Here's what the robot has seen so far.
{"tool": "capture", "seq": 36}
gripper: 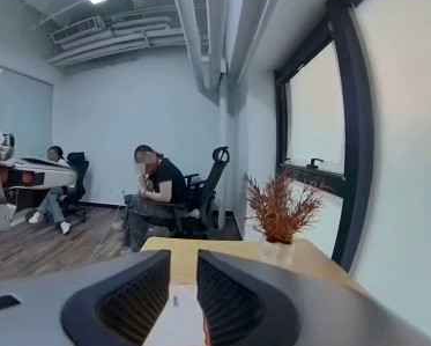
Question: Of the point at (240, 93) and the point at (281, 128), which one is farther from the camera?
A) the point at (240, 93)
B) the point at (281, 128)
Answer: A

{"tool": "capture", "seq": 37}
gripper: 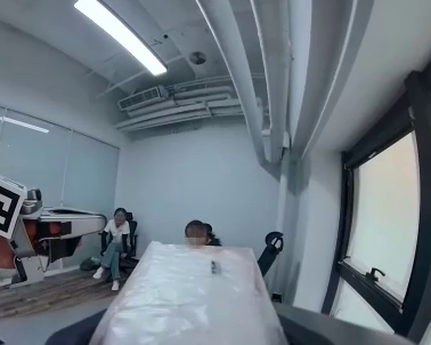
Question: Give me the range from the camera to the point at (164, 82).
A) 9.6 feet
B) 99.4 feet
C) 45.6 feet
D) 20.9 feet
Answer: A

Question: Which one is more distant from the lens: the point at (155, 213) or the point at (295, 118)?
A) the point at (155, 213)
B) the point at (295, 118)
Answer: A

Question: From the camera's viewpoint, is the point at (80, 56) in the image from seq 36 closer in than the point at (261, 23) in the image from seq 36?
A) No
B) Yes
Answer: A

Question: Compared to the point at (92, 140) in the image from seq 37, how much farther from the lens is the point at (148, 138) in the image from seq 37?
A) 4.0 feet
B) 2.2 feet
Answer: B

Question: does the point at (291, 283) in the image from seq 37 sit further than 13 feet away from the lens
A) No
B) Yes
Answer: A

